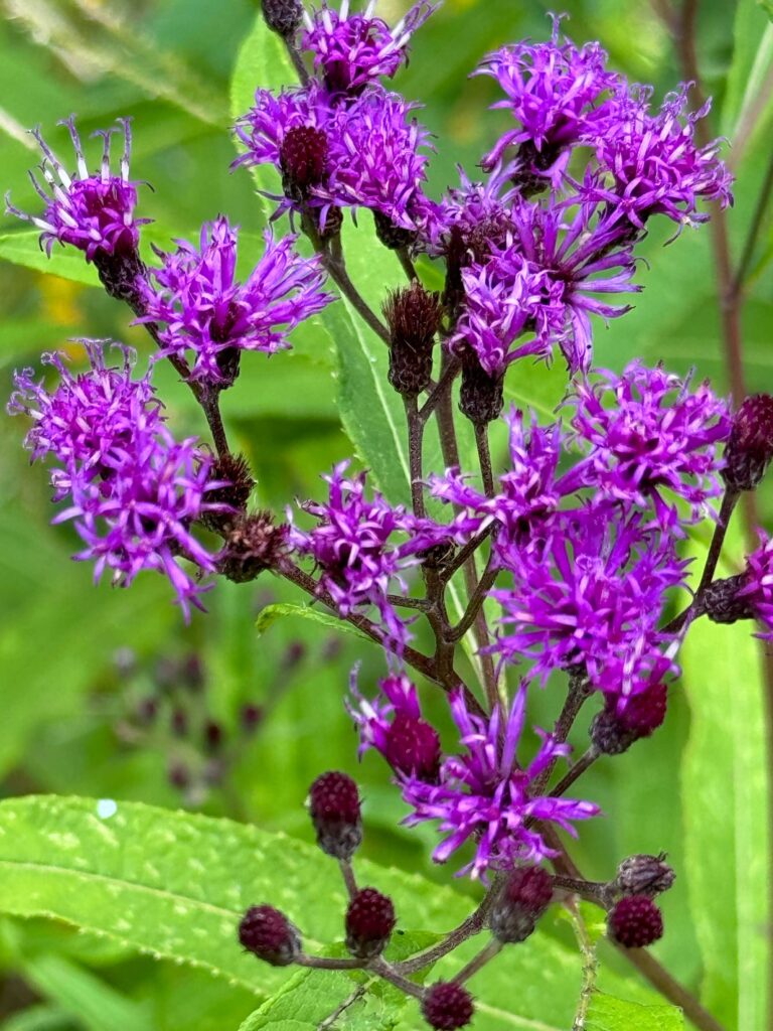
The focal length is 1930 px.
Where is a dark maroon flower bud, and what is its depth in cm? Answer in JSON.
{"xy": [412, 337], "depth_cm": 22.7}
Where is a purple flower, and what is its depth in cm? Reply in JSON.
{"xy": [121, 471], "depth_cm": 21.8}
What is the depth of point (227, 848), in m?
0.28
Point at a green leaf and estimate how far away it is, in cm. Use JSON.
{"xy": [304, 614], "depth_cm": 21.5}
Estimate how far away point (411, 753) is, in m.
0.21
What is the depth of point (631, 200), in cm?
23.5
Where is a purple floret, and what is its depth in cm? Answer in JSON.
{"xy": [492, 792], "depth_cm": 21.4}
